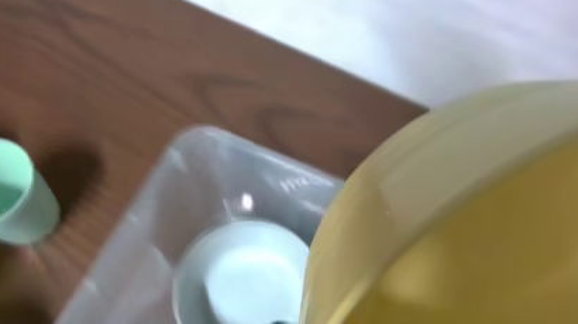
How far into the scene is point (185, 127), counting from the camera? Roughly 0.491 meters
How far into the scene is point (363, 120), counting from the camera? Roughly 0.509 meters
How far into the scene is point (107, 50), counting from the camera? Roughly 0.533 meters
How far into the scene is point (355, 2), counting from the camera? Roughly 0.436 meters
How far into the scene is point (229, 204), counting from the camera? Roughly 0.430 meters
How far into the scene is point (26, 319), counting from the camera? Roughly 0.390 meters
